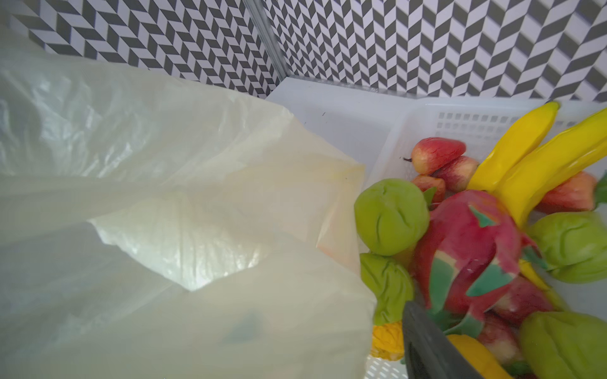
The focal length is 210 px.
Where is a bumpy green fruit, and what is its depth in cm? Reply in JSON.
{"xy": [390, 208], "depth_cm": 19.7}
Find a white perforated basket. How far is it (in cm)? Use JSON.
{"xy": [473, 120], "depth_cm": 28.6}
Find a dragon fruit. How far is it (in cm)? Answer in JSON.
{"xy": [471, 245], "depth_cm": 18.0}
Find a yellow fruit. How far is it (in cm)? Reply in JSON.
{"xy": [523, 137], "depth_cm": 24.1}
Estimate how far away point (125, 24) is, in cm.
44.4
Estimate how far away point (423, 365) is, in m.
0.073
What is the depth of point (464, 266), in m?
0.177
